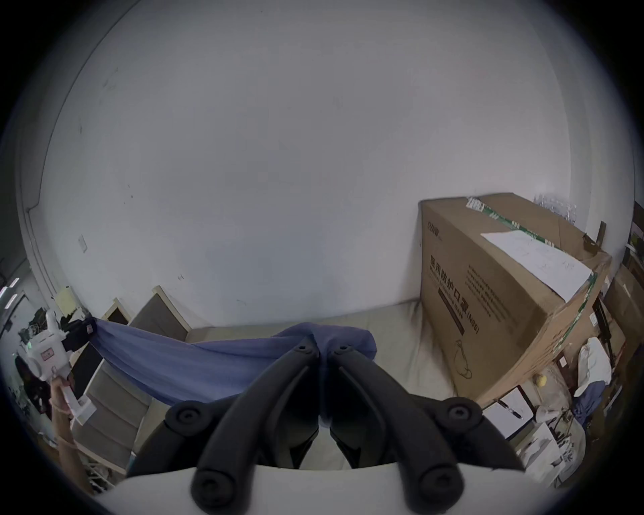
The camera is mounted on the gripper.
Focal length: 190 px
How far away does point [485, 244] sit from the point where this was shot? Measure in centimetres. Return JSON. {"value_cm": 34.1}
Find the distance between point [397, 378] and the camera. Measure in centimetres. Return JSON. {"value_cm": 57.3}
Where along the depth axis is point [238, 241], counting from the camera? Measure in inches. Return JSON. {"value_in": 30.4}
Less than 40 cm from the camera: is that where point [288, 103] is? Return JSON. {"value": false}
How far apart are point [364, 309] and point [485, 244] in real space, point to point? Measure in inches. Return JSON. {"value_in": 26.8}
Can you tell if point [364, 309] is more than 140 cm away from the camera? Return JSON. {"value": false}
